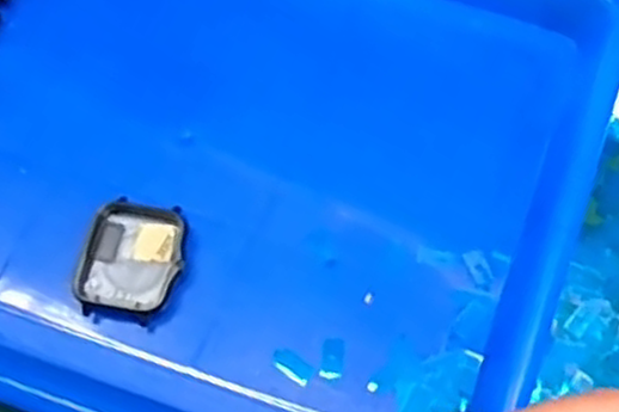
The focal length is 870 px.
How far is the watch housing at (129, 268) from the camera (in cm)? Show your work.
Endpoints: (140, 204), (121, 315)
Physical size ≈ 4.4 cm
Size in the image = √((140 - 121)² + (315 - 204)²) = 113 px
Distance = focal length × physical size / size in the image = 870 × 4.4 / 113 = 33.9 cm
